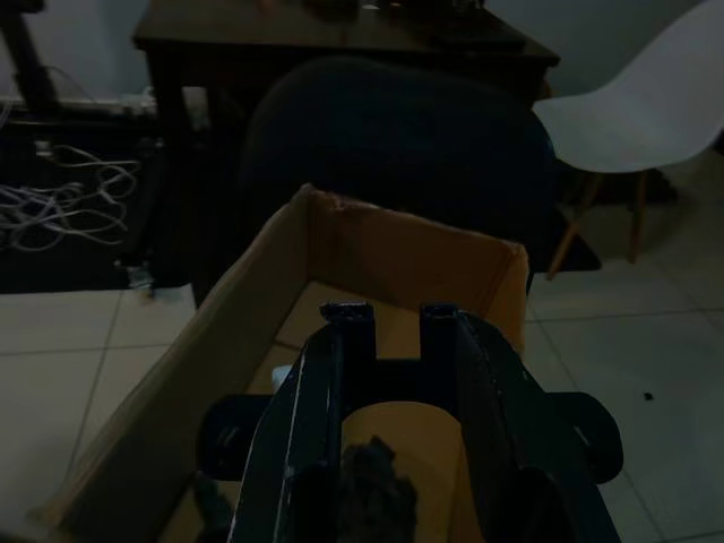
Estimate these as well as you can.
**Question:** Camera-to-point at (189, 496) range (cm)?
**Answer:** Around 45.7 cm

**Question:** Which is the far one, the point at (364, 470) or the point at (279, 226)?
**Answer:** The point at (279, 226)

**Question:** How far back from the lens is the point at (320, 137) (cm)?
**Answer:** Around 59.2 cm

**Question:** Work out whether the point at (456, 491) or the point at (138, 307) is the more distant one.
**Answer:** The point at (138, 307)

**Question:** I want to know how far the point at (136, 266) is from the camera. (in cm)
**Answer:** Around 109.9 cm

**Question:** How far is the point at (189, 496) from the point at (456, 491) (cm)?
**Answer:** Around 27.2 cm

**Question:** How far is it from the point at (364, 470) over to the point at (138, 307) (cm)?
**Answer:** Around 86.9 cm

